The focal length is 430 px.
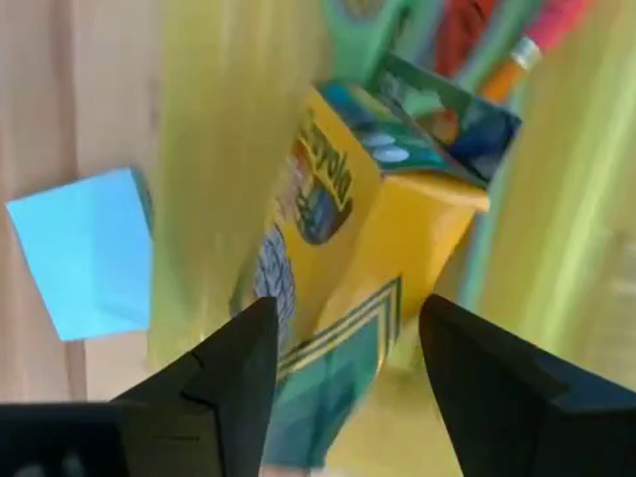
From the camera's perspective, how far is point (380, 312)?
0.097 m

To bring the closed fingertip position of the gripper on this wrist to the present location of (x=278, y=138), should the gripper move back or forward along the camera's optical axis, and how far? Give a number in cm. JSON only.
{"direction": "forward", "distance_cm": 7.1}

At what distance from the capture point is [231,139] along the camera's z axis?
18.5cm

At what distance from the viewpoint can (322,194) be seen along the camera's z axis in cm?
11.3

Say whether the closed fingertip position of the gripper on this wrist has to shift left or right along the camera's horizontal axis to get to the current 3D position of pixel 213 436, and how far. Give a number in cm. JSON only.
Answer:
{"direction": "left", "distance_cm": 2.4}

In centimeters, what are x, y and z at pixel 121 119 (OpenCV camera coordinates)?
(-8.9, -5.4, 19.3)

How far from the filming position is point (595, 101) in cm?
15.3

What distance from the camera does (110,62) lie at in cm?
18.7

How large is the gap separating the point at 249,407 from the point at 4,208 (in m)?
0.212

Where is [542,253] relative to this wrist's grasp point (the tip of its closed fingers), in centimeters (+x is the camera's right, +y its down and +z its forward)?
(7.9, -1.3, 6.1)

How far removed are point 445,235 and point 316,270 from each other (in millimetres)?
32

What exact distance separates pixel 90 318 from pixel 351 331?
0.596ft

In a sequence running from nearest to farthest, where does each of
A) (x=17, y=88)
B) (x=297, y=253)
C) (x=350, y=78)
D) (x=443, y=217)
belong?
1. (x=443, y=217)
2. (x=297, y=253)
3. (x=350, y=78)
4. (x=17, y=88)

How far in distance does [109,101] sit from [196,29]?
53 millimetres

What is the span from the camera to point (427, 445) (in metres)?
0.195

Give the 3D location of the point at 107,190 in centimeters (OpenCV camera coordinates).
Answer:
(-10.0, -2.3, 20.3)

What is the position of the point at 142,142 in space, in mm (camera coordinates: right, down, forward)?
(-80, -44, 193)

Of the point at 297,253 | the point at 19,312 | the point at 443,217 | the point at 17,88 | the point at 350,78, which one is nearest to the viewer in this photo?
the point at 443,217

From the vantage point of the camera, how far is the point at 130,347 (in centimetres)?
22.4

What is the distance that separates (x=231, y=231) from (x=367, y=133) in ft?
0.346

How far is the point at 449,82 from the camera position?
0.145 m

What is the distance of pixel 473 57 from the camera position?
15.1cm

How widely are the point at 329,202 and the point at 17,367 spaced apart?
0.239m

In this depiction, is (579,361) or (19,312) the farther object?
(19,312)

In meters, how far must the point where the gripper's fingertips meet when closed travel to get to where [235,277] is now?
0.103

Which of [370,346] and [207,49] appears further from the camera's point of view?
[207,49]
